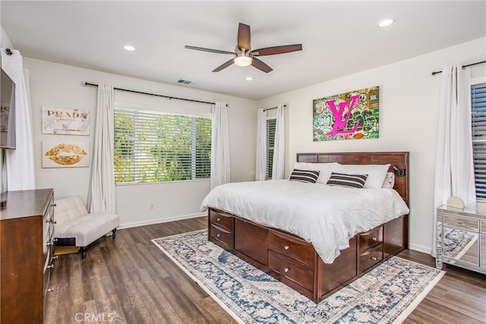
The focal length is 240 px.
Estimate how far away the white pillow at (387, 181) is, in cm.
351.0
